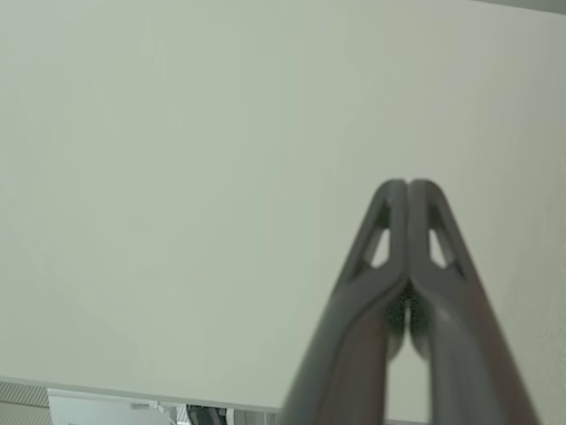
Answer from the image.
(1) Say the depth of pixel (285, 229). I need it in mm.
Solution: About 939 millimeters
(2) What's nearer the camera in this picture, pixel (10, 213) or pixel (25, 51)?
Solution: Pixel (25, 51)
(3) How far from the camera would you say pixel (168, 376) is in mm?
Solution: About 1298 millimeters
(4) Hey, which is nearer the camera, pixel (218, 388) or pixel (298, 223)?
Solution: Pixel (298, 223)
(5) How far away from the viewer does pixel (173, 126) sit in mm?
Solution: About 842 millimeters
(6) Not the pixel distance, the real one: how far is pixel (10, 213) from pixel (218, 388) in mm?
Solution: About 568 millimeters
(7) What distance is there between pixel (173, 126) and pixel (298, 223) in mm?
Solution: About 246 millimeters
